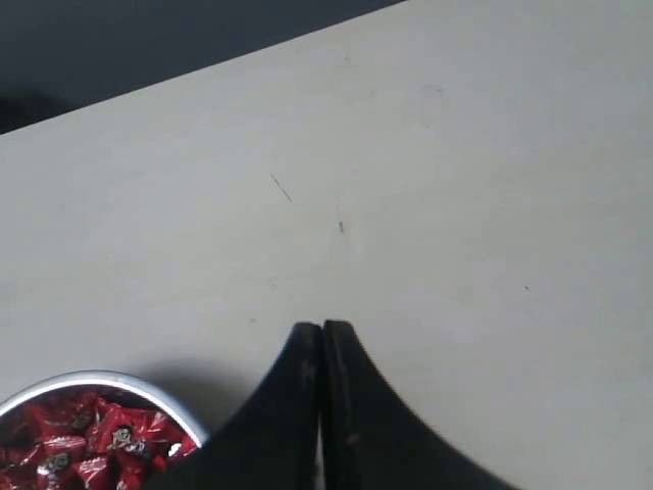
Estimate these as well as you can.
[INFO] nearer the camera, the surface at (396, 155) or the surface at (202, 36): the surface at (396, 155)
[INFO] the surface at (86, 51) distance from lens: 76 centimeters
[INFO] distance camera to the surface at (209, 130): 39 centimeters
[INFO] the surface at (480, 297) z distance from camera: 28 centimeters
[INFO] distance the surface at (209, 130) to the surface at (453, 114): 18 centimeters
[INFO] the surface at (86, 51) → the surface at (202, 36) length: 19 centimeters
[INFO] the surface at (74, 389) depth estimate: 30 centimeters
